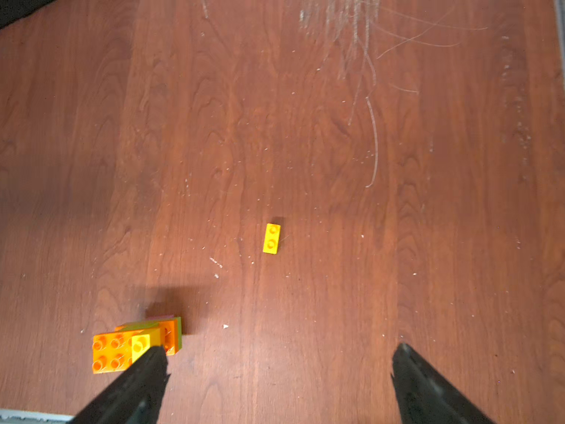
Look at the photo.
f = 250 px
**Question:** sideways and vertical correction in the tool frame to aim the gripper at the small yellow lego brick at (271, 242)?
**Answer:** The gripper should go 13mm left and 68mm down.

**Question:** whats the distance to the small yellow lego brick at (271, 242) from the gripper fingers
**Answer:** Something like 203mm.

